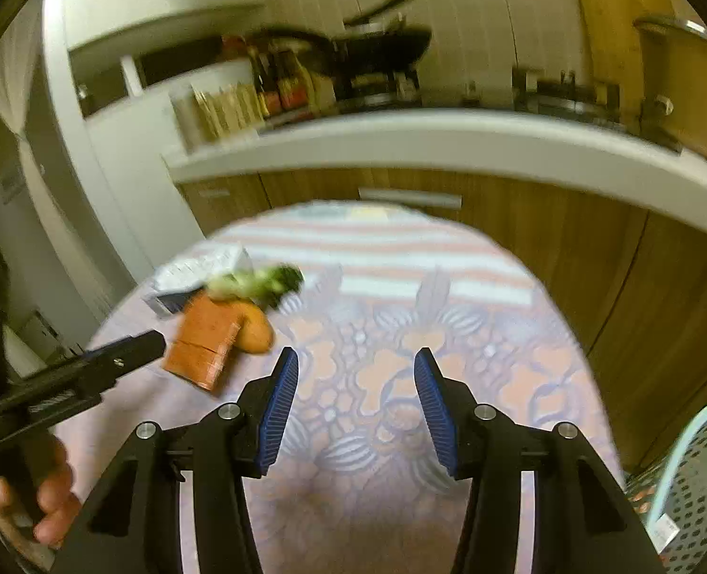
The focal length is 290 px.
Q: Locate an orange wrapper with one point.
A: (212, 343)
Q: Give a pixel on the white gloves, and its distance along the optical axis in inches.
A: This photo doesn't show any white gloves.
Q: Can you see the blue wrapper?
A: No
